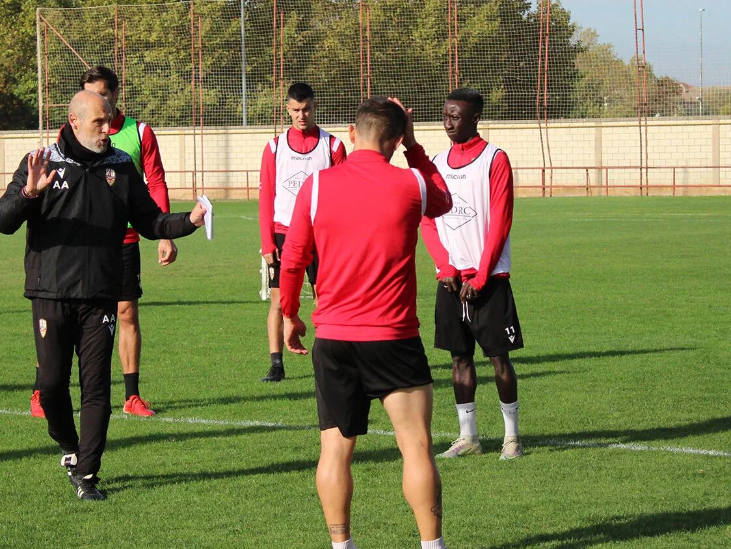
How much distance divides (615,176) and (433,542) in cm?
4025

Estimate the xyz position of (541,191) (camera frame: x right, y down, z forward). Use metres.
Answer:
(5.93, -2.81, 45.03)

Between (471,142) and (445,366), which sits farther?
(445,366)

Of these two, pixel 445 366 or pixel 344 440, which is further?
pixel 445 366

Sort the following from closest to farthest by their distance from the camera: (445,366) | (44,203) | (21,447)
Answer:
1. (44,203)
2. (21,447)
3. (445,366)

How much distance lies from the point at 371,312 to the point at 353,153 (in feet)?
2.09

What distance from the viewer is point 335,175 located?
5032 millimetres

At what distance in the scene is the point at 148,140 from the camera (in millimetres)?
8947

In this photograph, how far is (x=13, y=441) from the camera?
25.9 feet

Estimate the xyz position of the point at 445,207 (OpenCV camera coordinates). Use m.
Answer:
(0.32, -0.26, 5.24)

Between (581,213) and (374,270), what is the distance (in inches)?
1111

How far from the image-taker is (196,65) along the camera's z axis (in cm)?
4711

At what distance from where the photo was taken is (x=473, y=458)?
7.32m

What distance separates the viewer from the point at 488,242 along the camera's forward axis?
23.5ft

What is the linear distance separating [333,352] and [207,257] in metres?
17.1

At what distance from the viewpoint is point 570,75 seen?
44.6m

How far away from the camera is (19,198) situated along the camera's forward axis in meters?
6.18

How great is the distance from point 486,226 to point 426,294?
8.80 meters

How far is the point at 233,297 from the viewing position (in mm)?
15937

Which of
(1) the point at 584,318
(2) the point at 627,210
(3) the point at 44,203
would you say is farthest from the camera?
(2) the point at 627,210

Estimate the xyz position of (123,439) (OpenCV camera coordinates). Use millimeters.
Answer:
(-1451, 989, 7977)

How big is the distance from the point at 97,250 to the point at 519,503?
2348 mm
